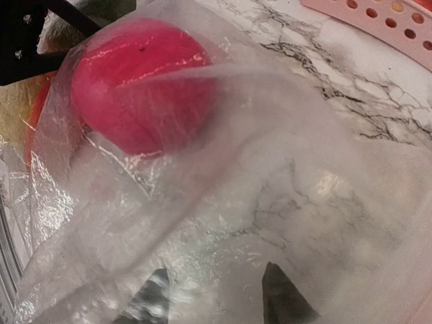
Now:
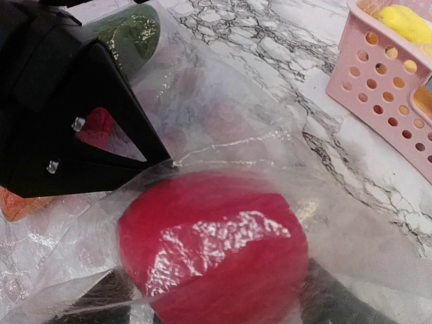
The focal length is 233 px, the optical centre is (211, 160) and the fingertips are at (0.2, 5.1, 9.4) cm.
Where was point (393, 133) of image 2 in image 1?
[377, 25]
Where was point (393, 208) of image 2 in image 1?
[394, 104]
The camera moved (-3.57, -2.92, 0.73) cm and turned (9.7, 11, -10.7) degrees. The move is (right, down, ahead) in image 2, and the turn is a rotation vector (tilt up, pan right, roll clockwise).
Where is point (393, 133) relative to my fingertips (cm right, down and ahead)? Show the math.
Match in image 1: (377, 25)
Lens distortion: large, but it mostly cancels out here
Without the rotation = (377, 25) rotated by (-9.7, -11, 10.7) degrees = (324, 107)
Shift in x = 324 - 393 = -69 px
Pixels from centre = 324 - 211 = 113 px
Depth = (focal length × move right - pixels from centre × move ahead) / shift = (233 × (-3.57) - 113 × 0.73) / (-69) = (-831.81 - 82.49) / (-69) = -914.3 / (-69) = 13.3 cm
Right of the camera ≈ 13.3 cm
Down from the camera ≈ -2.0 cm
Offset = (right, down, depth) - fingertips = (13.3, -2.0, 13.3) - (0.2, 5.1, 9.4) = (13.1, -7.1, 3.9) cm
Would closing now pinch that exact spot? no
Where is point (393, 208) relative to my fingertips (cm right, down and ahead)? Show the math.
Match in image 1: (394, 104)
Lens distortion: too large to triangulate
Depth by eye ≈ 12.9 cm
Right of the camera ≈ 13.1 cm
Down from the camera ≈ 3.5 cm
Offset = (right, down, depth) - fingertips = (13.1, 3.5, 12.9) - (0.2, 5.1, 9.4) = (12.9, -1.6, 3.5) cm
Would closing now pinch that exact spot? no
